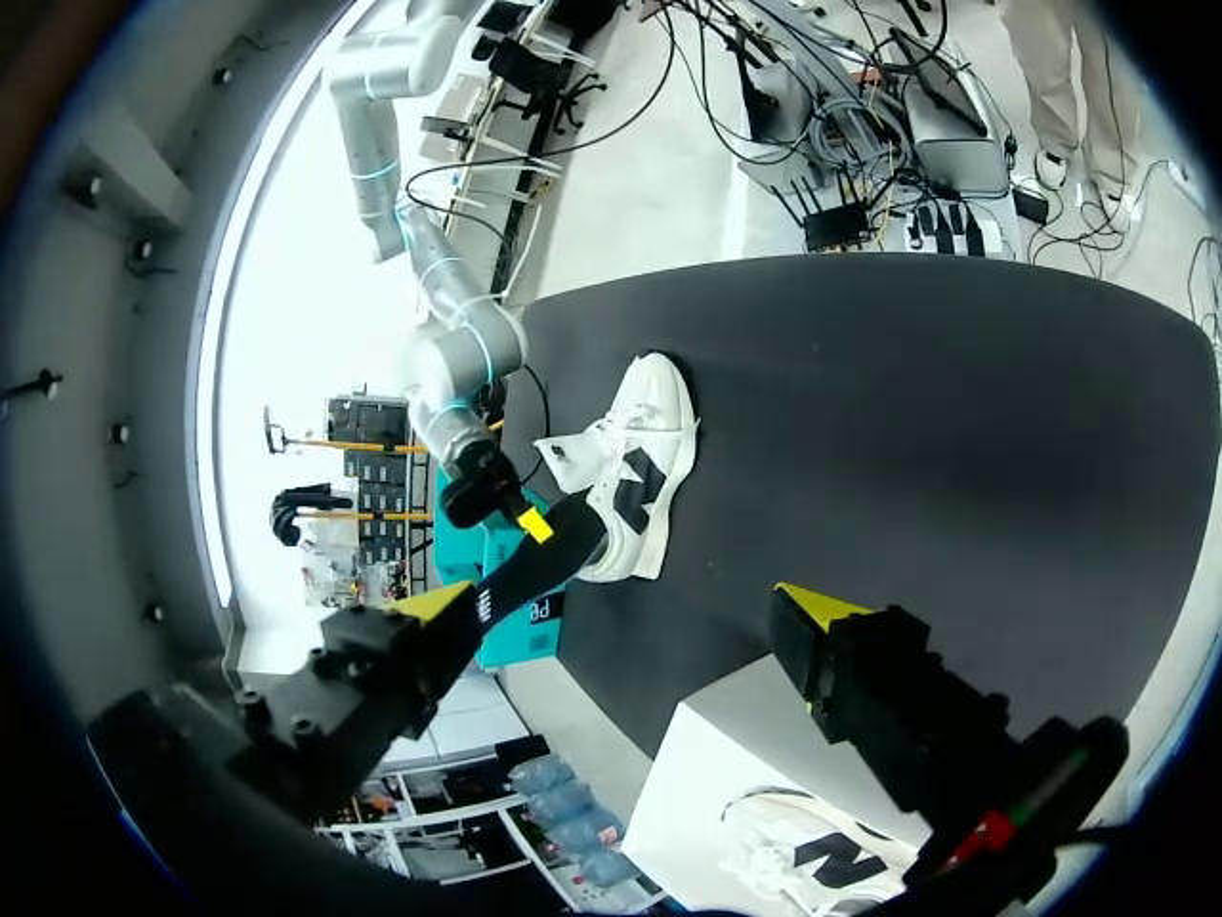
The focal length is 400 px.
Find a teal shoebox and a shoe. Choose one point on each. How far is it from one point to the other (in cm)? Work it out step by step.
Teal shoebox: at (464, 554), depth ≈ 96.7 cm
Shoe: at (634, 457), depth ≈ 44.6 cm
Gap in the image plane ≈ 51.0 cm
Depth gap = 96.7 - 44.6 = 52.1 cm
Distance = sqrt(gap in the image plane^2 + depth gap^2) = sqrt(51.0^2 + 52.1^2) = 72.9 cm
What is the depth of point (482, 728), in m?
2.45
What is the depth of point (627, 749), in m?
1.66
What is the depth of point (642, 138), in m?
1.83
